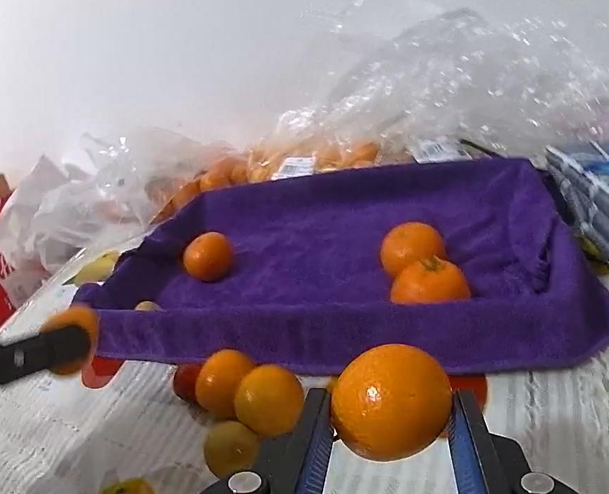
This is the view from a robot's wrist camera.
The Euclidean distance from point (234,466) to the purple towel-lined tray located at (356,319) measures 0.091 meters.
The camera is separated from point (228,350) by 0.221 meters.
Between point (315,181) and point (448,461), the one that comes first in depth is point (448,461).
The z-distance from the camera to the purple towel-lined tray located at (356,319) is 0.207 meters.
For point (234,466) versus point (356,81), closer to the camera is point (234,466).
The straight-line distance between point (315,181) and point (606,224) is 0.262 meters.
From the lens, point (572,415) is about 0.152 meters away.
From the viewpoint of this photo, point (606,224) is 0.220 meters away.
